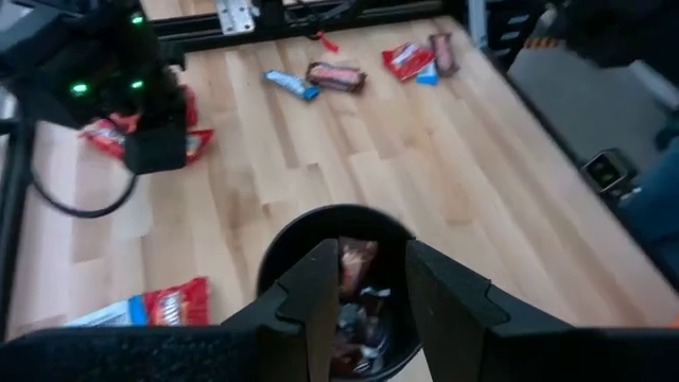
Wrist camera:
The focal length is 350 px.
Query: As seen in the frame, should the red pack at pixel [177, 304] be carried up or down to reach the black cup?
Result: Up.
Query: The red pack stays put; if you carried the black cup there, would you move it right or left across the image?
Result: Left.
